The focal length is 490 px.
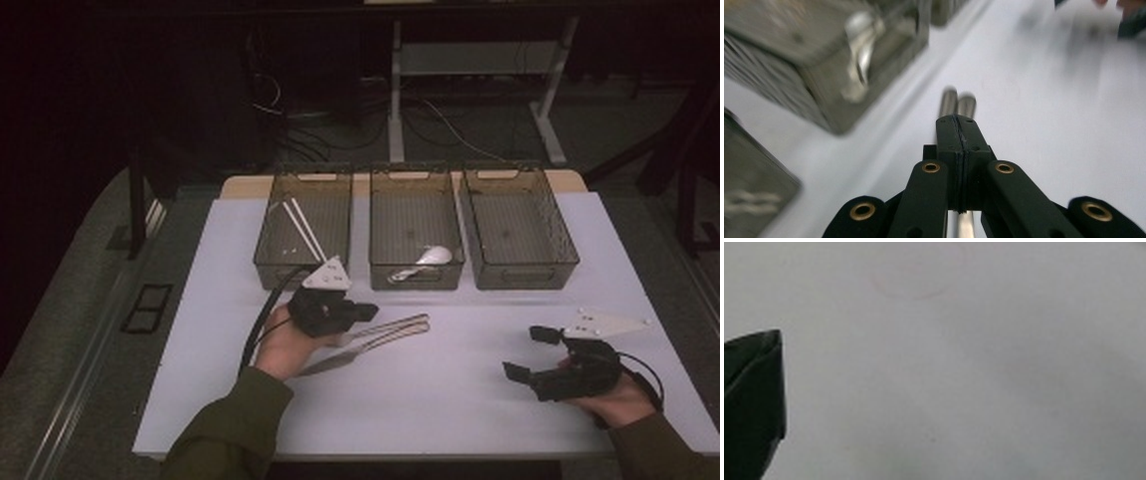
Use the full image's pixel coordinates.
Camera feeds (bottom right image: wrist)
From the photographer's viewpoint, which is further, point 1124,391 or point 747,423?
point 1124,391

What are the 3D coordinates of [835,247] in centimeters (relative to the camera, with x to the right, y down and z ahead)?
(-4.4, -5.0, 21.0)

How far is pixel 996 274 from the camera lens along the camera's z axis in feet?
0.611

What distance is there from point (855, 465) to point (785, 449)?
0.024 meters

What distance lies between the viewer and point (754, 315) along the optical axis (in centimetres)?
19.4

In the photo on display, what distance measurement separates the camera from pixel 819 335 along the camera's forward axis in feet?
0.600

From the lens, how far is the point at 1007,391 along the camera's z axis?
15.7 centimetres

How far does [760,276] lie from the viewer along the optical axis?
0.207 metres

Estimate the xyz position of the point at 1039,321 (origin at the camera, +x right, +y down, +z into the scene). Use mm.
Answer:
(36, -14, 171)

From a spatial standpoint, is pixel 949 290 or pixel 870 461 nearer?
pixel 870 461

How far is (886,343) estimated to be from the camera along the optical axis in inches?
6.89

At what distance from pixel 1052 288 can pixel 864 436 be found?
0.086 m

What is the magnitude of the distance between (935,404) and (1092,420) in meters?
0.048

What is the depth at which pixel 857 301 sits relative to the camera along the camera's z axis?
0.621ft

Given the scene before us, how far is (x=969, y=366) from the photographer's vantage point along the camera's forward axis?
0.164 m

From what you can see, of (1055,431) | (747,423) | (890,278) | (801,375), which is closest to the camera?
(747,423)

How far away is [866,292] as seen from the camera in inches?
7.55

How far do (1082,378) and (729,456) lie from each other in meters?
0.112

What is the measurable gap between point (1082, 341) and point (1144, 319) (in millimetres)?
23

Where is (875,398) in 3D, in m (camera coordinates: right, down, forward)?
(-0.020, 0.012, 0.163)

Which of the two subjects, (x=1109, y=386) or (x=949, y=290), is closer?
(x=1109, y=386)

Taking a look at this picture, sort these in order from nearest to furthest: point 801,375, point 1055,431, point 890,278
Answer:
1. point 1055,431
2. point 801,375
3. point 890,278
